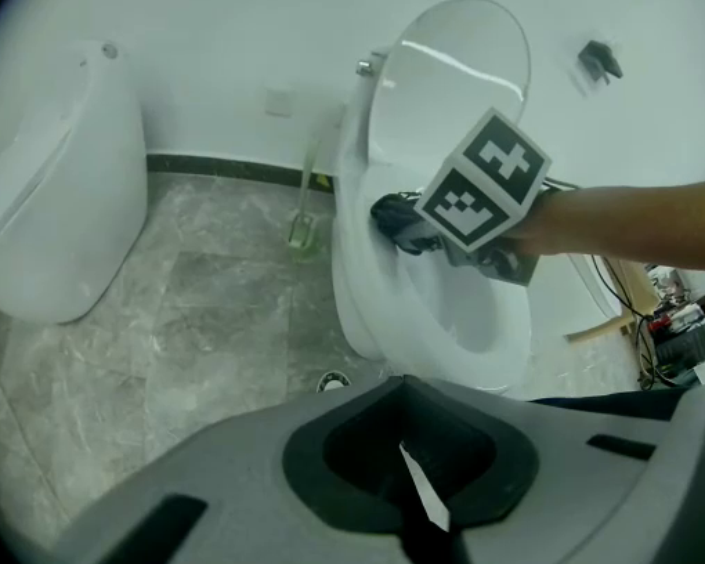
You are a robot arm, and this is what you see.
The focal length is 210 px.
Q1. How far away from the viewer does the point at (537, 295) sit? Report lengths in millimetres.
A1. Along the camera's viewing axis, the point at (537, 295) is 664 mm out.

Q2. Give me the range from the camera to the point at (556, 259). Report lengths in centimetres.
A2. From the viewpoint of this photo, the point at (556, 259) is 56.3 cm away.

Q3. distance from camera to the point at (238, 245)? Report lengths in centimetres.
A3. Relative to the camera, the point at (238, 245) sits at a depth of 69.6 cm.

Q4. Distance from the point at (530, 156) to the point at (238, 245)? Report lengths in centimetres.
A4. The actual distance between the point at (238, 245) and the point at (530, 156) is close to 78.9 cm.

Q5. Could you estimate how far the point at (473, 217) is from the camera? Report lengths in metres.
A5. The z-distance from the camera to the point at (473, 217) is 0.132 m.

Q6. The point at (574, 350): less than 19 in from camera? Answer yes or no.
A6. no

